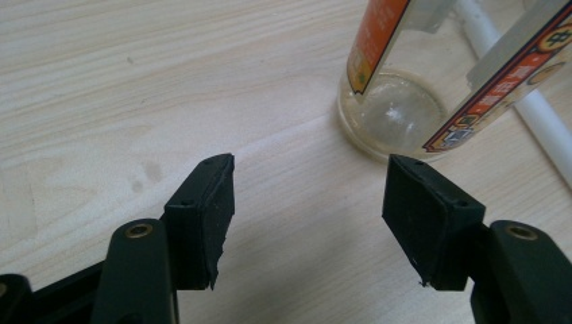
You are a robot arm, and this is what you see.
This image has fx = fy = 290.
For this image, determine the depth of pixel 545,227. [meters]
0.128 metres.
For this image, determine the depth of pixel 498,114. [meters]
0.094 metres.
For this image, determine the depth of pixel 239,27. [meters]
0.170 metres.
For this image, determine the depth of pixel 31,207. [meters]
0.117 metres.
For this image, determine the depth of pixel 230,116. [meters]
0.142 metres.
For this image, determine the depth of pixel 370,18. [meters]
0.098 metres.
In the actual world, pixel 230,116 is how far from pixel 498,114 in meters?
0.108 metres.
